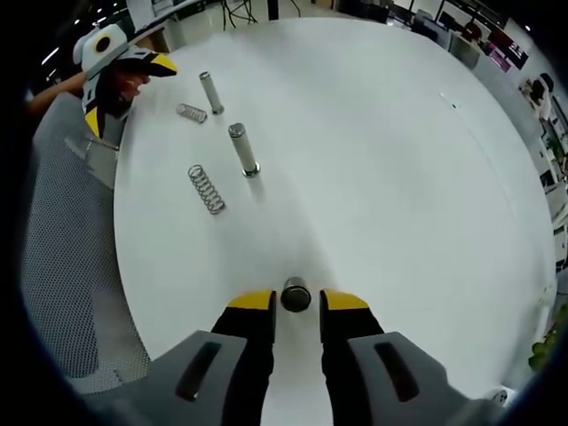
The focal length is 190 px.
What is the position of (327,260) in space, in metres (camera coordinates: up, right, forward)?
(-0.039, 0.029, 0.141)

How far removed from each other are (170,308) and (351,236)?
17.1 centimetres

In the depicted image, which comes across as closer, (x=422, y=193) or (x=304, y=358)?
(x=304, y=358)

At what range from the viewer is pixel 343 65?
0.23 m

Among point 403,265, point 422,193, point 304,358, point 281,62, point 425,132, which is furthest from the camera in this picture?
point 281,62

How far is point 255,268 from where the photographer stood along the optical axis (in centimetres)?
13.9

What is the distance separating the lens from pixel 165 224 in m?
0.15

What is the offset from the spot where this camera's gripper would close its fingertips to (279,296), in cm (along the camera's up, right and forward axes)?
(-0.4, -1.3, 0.6)

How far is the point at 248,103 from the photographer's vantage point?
199 millimetres

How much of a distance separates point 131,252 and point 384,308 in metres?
0.25

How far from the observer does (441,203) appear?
0.511 feet

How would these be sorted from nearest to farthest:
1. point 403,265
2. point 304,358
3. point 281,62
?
point 304,358, point 403,265, point 281,62

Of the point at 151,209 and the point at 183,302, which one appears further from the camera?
the point at 151,209

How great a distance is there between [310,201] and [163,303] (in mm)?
163

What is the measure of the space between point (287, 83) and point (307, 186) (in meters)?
0.16

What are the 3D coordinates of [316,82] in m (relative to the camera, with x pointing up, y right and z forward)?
(0.177, 0.036, 0.214)

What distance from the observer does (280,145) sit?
0.18m

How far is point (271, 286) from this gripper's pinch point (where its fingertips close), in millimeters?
21

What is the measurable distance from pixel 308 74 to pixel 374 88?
3.89 inches

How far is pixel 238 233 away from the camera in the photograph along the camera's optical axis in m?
0.15

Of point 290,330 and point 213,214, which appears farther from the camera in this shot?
point 213,214

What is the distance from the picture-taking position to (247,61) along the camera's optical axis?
0.24m

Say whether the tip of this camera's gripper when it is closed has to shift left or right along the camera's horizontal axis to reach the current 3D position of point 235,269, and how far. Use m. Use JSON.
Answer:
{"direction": "left", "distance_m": 0.047}

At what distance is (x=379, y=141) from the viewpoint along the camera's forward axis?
179 millimetres

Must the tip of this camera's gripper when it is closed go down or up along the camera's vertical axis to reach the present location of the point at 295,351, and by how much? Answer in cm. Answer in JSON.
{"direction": "down", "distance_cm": 4.8}

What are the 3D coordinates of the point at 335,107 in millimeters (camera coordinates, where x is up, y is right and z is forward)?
(122, 53, 195)

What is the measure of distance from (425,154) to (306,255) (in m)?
0.18
